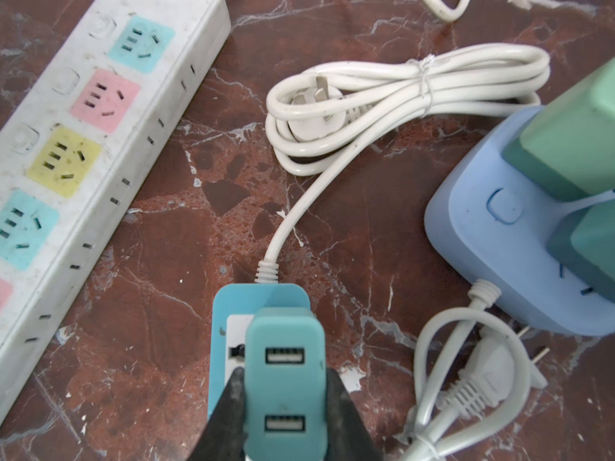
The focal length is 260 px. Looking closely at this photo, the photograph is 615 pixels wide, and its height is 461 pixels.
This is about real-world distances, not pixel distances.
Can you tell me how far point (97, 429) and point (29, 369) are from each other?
52 mm

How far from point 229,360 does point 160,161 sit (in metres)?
0.134

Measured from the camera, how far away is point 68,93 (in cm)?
14.8

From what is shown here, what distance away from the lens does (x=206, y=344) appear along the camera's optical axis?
150mm

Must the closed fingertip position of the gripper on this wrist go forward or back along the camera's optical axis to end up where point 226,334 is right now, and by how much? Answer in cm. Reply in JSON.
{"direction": "forward", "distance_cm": 3.1}

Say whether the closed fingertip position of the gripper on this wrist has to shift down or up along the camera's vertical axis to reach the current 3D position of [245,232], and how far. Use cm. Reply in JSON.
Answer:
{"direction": "up", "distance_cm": 5.0}

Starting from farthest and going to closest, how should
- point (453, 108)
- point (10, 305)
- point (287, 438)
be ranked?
1. point (453, 108)
2. point (10, 305)
3. point (287, 438)

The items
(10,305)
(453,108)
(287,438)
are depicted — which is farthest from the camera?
(453,108)

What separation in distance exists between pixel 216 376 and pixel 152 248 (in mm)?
88

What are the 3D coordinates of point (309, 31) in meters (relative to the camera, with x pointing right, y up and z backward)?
(0.001, 0.144, -0.203)

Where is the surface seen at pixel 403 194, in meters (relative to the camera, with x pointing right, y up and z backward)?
(0.061, 0.022, -0.178)

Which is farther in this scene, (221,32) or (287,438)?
(221,32)

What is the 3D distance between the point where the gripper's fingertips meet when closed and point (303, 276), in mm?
74

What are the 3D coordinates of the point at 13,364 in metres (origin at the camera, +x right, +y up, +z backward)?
(-0.159, -0.068, -0.123)

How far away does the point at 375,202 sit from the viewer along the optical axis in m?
0.176

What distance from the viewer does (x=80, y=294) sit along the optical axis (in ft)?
0.496

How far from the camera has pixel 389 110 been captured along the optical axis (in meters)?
0.160

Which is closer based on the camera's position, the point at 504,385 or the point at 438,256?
the point at 504,385

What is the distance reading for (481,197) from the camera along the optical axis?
5.84 inches

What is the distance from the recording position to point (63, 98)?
0.147 meters

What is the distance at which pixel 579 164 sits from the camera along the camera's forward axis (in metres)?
0.128

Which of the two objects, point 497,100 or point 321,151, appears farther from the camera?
point 497,100

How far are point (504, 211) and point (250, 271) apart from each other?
14.2 cm

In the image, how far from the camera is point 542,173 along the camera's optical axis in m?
0.143

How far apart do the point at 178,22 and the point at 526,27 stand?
0.250m

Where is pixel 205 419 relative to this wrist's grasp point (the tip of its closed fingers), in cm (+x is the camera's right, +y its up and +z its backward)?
(-4.8, -5.0, -4.9)

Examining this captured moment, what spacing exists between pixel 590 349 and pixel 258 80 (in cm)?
25.9
